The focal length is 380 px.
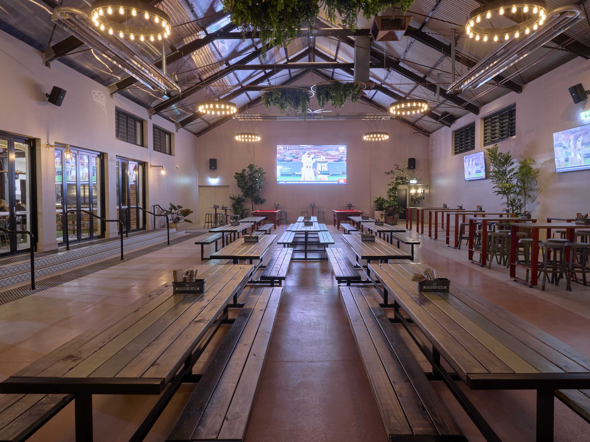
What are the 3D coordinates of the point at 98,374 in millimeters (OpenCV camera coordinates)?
(-755, 595, 1490)

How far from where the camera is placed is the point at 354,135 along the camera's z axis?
17269 millimetres

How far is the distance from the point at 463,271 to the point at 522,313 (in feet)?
7.53

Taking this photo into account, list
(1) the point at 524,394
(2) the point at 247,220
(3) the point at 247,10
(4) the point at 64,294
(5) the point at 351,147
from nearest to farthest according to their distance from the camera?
1. (1) the point at 524,394
2. (3) the point at 247,10
3. (4) the point at 64,294
4. (2) the point at 247,220
5. (5) the point at 351,147

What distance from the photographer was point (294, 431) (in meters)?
1.99

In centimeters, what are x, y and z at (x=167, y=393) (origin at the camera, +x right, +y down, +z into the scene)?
(-72, 99, 219)

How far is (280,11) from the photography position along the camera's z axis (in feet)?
12.0

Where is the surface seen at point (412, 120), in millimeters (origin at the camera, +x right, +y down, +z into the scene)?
(5161, -4402, 16543)

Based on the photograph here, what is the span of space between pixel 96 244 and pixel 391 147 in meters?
13.0

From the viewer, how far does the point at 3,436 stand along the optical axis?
140 centimetres

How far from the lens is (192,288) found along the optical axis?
9.10ft

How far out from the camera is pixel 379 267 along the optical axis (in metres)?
3.78

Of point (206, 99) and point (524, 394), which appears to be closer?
point (524, 394)

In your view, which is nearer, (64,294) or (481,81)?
(64,294)

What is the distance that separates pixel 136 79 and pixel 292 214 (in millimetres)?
8948

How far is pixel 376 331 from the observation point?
8.82 ft

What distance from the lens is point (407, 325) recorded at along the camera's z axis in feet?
10.8

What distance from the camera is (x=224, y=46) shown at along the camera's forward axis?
11249 millimetres

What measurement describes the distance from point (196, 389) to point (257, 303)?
1639 mm

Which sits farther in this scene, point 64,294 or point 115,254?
point 115,254

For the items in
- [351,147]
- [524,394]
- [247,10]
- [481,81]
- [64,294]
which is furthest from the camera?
[351,147]

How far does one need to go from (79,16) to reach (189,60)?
5777mm

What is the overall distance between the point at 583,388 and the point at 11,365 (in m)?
3.49
